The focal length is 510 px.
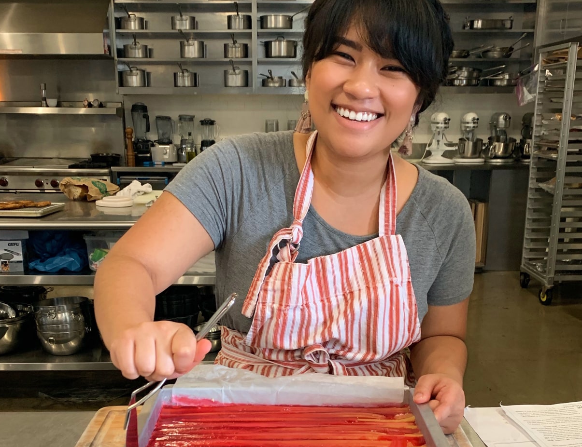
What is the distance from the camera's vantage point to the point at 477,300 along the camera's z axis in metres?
3.88

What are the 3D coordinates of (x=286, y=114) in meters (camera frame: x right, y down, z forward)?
(-0.05, -1.09, 5.08)

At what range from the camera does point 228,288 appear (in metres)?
1.18

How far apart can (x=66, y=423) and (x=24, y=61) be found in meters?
4.98

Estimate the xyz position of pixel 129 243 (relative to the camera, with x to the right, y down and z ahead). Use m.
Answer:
(-0.31, 0.04, 0.96)

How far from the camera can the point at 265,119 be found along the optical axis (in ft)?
16.7

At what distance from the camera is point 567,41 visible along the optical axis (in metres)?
4.11

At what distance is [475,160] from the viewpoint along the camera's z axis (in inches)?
181

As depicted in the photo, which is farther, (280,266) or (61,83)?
(61,83)

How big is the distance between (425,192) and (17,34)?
451cm

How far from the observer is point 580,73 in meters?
3.69

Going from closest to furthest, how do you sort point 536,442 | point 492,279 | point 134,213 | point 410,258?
point 536,442 → point 410,258 → point 134,213 → point 492,279

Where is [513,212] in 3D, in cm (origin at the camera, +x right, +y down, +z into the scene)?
(195, -9, 454)

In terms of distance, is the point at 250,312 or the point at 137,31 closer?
the point at 250,312

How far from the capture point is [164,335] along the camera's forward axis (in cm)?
67

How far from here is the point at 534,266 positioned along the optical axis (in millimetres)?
4003

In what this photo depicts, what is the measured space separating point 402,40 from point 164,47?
179 inches

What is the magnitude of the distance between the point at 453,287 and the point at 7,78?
521 centimetres

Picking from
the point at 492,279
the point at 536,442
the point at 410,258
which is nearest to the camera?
the point at 536,442

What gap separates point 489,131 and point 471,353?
2.85 metres

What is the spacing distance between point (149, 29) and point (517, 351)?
425 cm

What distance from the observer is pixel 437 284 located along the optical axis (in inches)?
47.0

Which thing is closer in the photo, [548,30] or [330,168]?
[330,168]
